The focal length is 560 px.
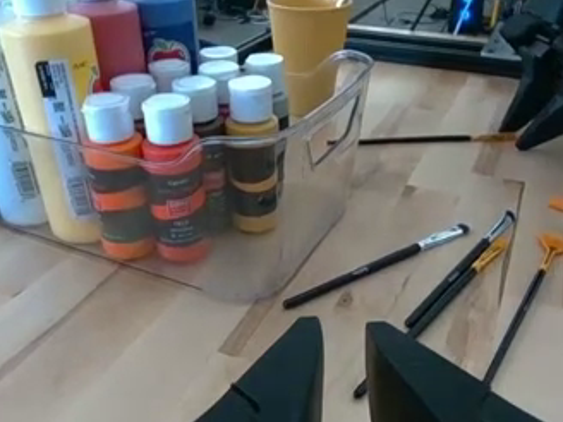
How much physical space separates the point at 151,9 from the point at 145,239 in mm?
154

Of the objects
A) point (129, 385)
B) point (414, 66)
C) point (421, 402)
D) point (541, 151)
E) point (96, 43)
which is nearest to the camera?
point (421, 402)

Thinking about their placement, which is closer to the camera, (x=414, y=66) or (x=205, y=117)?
(x=205, y=117)

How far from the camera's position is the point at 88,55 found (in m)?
0.328

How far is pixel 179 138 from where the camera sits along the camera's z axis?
322 millimetres

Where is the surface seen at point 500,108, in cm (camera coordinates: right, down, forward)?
(23.2, -10.8, 59.0)

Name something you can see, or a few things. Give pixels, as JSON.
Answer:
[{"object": "clear box", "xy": [306, 120]}]

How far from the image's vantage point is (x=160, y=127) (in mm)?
317

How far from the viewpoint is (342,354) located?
11.30 inches

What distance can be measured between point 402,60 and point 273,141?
497mm

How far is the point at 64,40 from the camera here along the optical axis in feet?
1.028

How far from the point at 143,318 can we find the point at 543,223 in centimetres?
28.7

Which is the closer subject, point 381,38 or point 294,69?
point 294,69

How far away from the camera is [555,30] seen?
471mm

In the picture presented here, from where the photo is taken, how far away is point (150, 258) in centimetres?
36.7

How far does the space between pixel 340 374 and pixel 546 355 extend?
0.115 m

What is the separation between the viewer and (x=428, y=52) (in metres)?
0.734

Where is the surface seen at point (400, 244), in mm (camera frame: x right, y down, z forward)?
(82, 23, 380)
